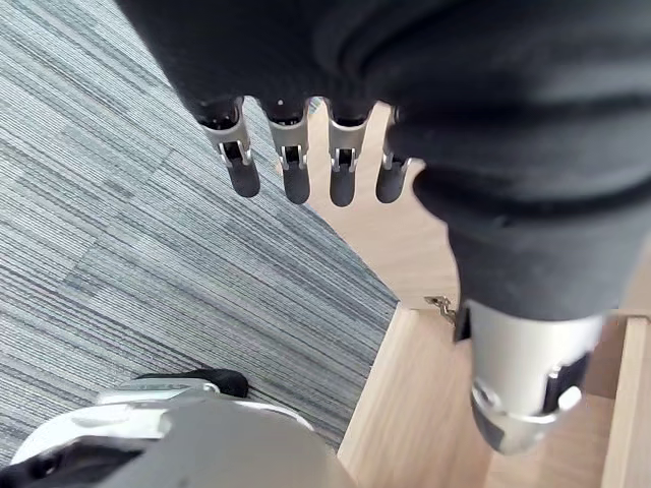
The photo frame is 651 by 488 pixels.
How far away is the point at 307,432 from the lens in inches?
7.38

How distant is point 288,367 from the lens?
62.1cm

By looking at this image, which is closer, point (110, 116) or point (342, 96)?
point (342, 96)

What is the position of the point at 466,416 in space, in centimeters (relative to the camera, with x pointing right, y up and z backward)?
(30.0, -37.3, -70.6)

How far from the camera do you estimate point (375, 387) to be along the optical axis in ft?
2.14

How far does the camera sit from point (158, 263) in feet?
1.78

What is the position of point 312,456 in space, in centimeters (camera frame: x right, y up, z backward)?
(-1.1, -10.3, -15.6)

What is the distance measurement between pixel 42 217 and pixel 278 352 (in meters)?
0.45

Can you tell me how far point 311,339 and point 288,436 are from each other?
1.655 ft

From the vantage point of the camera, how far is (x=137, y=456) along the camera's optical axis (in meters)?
0.11

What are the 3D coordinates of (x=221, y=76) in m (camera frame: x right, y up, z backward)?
(-0.023, 0.036, -0.063)

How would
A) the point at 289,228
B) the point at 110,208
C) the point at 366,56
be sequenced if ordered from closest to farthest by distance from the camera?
the point at 366,56
the point at 110,208
the point at 289,228

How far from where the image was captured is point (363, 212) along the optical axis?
0.53 meters

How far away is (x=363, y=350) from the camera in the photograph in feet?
2.31

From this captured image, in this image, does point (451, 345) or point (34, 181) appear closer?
point (34, 181)

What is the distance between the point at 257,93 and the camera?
0.221 ft

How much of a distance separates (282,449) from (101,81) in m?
0.68

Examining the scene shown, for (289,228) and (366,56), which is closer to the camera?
(366,56)

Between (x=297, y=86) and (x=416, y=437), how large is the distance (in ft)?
2.43

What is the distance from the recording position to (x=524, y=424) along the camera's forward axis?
0.07m

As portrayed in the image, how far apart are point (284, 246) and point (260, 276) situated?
0.08 meters

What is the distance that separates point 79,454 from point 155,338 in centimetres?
47.5

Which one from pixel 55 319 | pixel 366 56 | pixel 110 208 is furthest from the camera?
pixel 110 208
